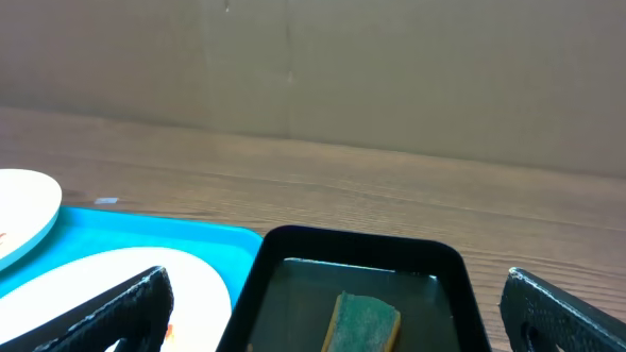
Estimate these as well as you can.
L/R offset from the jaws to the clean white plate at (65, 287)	Left 9.1 in.
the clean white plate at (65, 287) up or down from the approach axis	Down.
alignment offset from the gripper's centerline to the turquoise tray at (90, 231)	Left 10.6 in, down 6.2 in.
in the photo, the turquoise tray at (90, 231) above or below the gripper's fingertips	Above.
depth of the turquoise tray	14.8 in.
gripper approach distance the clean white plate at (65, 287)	5.7 in.
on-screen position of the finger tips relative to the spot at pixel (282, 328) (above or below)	Above.
